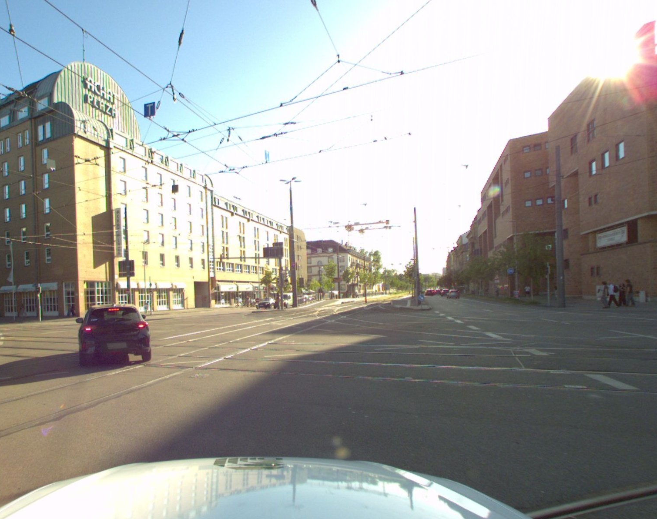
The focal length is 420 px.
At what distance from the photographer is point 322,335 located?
14097mm

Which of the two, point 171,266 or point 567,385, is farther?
point 171,266

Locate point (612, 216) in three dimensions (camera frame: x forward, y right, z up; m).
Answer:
(42.78, 23.59, 3.40)

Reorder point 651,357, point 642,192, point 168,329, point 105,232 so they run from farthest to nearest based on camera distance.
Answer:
point 105,232 → point 642,192 → point 168,329 → point 651,357

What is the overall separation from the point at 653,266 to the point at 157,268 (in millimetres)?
49247

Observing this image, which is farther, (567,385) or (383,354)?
(383,354)

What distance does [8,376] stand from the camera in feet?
22.5

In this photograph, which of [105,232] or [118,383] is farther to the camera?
[105,232]

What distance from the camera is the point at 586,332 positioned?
14306 mm

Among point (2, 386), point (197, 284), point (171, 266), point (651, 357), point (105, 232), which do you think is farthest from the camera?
point (197, 284)

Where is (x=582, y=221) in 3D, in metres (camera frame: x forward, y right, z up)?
(51.22, 25.57, 3.66)

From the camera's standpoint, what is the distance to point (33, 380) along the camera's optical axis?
6.51 metres

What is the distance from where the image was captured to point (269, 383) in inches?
263

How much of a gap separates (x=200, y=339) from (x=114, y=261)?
38.3 m

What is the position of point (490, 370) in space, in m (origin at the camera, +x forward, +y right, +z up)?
(7.96, 2.69, -1.94)

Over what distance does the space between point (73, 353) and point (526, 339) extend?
40.3 ft

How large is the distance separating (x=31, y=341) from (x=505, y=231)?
70.0 m

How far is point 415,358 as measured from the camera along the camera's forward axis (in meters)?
9.45

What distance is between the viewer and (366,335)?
13.8 meters

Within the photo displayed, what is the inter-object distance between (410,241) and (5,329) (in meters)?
35.2

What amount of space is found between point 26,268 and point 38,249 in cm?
311

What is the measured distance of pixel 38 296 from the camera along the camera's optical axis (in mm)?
41807

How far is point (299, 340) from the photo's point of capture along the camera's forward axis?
12734mm
